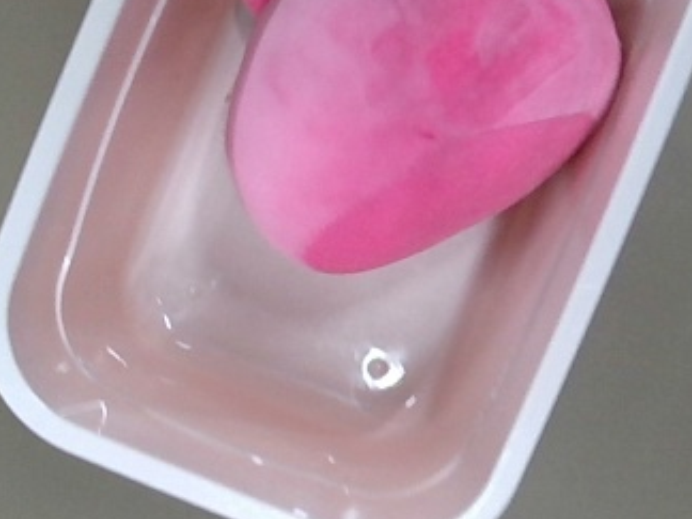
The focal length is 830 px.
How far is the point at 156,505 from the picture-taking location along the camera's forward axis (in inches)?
18.94

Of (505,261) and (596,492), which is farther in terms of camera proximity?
(596,492)

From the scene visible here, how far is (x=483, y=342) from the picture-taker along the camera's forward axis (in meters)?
0.431

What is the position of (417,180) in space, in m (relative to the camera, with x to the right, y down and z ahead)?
(0.031, -0.034, 0.358)

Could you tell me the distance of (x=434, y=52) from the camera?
342mm

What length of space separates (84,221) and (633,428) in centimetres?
32.5

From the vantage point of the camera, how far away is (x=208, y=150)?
463mm

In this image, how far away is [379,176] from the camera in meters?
0.356

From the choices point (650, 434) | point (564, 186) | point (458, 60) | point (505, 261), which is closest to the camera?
point (458, 60)

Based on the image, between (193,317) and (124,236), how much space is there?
2.38 inches

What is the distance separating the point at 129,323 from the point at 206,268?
0.051 m

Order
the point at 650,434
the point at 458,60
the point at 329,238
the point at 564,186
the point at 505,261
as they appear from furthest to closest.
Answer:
the point at 650,434, the point at 505,261, the point at 564,186, the point at 329,238, the point at 458,60

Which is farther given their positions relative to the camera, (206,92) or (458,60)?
(206,92)

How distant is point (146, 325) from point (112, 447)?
0.131 metres

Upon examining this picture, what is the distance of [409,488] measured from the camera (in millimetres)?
383

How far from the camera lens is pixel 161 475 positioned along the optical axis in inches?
13.22

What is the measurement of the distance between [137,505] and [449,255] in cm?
23.0

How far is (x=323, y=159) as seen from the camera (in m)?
0.358

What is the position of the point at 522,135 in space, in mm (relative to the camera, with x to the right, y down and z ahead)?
(76, -54, 355)

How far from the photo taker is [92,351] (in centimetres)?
39.5

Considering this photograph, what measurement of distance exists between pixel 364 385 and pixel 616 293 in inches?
6.12

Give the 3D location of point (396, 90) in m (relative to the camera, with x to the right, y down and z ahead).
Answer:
(0.021, -0.070, 0.345)

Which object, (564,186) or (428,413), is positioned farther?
(428,413)
